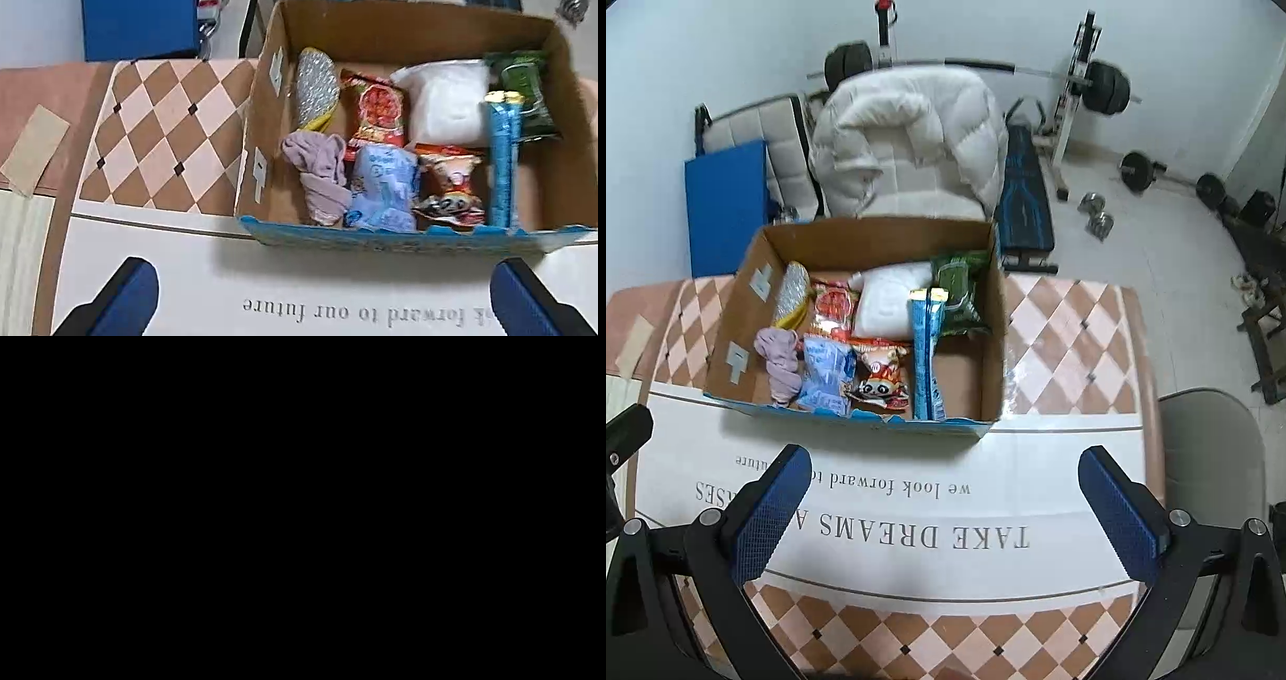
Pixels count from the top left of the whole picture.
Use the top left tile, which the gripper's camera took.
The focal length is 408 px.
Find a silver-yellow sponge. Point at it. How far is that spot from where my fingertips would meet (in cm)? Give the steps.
Where the fingertips would meet: pixel (320, 245), depth ≈ 13.1 cm
Silver-yellow sponge: pixel (316, 92), depth ≈ 48.4 cm
Forward = object depth - fingertip depth = 48.4 - 13.1 = 35.3 cm
Right of the fingertips ≈ -0.5 cm
Down from the fingertips ≈ -9.0 cm
Straight-line distance = sqrt(forward^2 + right^2 + down^2) = sqrt(35.3^2 + (-0.5)^2 + (-9.0)^2) = 36.4 cm
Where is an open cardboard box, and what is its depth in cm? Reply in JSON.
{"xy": [565, 148], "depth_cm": 41.1}
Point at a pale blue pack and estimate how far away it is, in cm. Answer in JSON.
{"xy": [386, 192], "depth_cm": 41.5}
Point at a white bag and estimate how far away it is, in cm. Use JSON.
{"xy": [446, 102], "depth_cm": 44.7}
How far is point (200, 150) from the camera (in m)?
0.512
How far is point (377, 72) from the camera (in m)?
0.522
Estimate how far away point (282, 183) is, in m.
0.477
